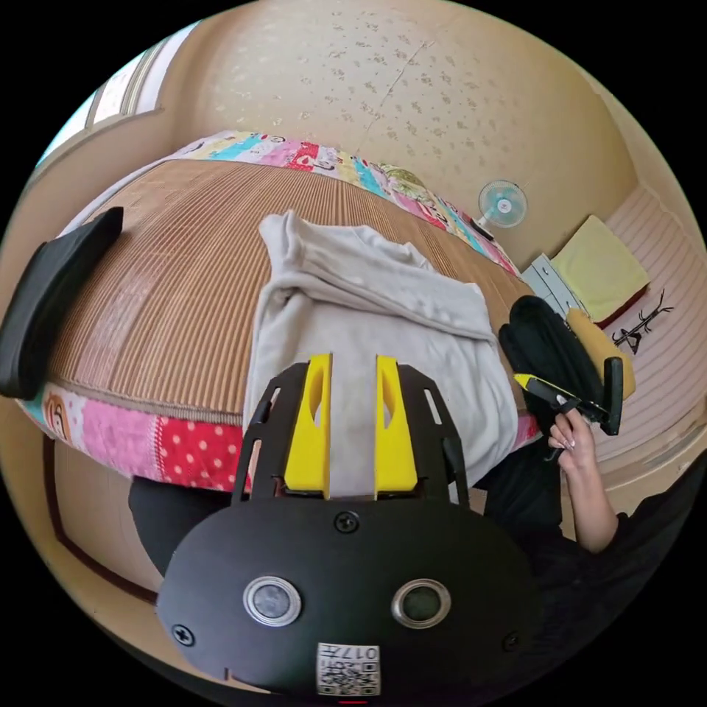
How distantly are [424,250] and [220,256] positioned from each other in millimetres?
778

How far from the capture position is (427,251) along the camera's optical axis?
2.672 ft

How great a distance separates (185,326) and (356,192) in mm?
1043

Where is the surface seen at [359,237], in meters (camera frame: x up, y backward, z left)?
(0.367, -0.558, -0.010)

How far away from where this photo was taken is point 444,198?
5.850 ft

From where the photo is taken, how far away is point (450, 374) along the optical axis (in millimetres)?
449

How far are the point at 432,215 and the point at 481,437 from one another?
60.67 inches

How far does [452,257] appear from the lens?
0.919 metres

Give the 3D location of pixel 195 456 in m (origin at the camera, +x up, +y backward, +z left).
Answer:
(-0.139, -0.230, 0.234)

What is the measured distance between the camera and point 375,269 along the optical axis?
1.668 ft

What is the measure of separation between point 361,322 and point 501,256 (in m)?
2.029

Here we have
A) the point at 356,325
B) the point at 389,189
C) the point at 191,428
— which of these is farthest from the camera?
the point at 389,189

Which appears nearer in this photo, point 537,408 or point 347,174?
point 537,408

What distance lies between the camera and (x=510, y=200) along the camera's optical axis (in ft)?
4.397

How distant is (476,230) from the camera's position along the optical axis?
169.9 cm

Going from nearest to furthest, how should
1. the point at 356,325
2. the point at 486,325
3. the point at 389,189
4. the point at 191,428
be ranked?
the point at 191,428
the point at 356,325
the point at 486,325
the point at 389,189

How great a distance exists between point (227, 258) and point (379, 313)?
0.371 metres

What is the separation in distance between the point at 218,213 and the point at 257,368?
56.4 centimetres

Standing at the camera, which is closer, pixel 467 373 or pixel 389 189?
pixel 467 373

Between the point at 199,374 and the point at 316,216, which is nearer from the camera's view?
the point at 199,374

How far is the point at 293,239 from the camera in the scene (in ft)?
1.209

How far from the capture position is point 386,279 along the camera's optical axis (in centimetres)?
49.7

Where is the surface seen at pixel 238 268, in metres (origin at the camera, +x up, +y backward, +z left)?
(0.202, -0.387, 0.258)
